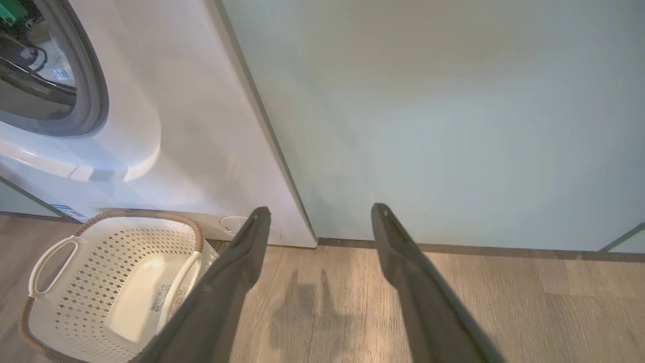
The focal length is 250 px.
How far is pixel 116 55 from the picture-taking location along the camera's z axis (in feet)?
0.694

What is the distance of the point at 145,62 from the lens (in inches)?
7.55

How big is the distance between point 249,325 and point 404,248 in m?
0.456

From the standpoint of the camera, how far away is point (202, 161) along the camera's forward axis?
0.290 m

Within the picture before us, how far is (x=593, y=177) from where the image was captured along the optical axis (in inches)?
8.84

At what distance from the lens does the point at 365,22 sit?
148mm

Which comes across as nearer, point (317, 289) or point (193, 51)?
point (193, 51)

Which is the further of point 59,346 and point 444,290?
point 59,346

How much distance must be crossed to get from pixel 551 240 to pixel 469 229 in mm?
121

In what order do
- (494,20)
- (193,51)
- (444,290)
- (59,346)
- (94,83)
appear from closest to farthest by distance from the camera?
(444,290)
(494,20)
(193,51)
(94,83)
(59,346)

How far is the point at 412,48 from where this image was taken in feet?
0.513

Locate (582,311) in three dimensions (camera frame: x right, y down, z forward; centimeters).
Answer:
(41.7, 20.3, 36.7)

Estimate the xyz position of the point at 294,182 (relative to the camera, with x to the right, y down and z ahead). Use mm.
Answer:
(-35, -1, 314)

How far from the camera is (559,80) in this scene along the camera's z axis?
15.9cm

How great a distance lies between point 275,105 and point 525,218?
0.322 m

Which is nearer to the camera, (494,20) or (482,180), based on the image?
(494,20)

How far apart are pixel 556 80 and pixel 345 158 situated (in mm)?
170

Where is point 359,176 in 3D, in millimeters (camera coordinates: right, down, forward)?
(41, -7, 272)

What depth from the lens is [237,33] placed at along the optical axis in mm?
164

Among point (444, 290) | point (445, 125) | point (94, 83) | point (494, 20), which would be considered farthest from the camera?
point (94, 83)

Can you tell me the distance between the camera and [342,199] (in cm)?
31.5

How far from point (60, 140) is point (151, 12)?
1.056 ft

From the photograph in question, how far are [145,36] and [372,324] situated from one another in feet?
1.526
